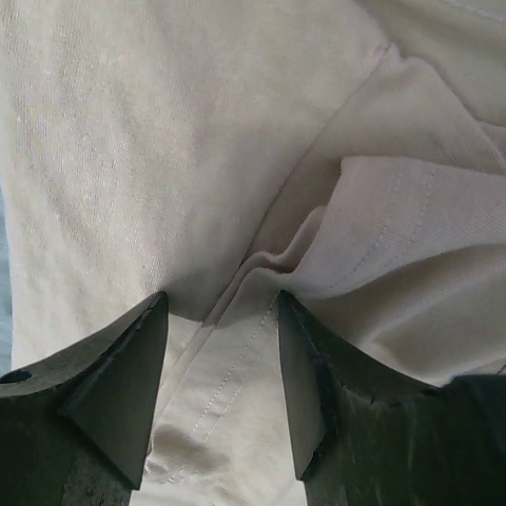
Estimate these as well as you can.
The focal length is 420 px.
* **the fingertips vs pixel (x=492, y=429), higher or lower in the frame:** higher
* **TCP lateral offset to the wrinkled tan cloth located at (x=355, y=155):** right: 40 millimetres
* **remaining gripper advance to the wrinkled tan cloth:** 18 millimetres
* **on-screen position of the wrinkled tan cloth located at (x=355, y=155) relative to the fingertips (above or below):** above
